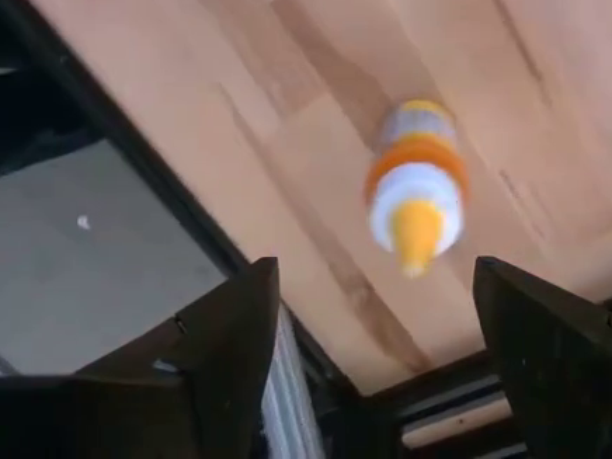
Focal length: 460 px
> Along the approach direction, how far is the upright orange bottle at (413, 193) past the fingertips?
0.030m.
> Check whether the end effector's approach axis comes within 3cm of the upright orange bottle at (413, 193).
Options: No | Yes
Yes
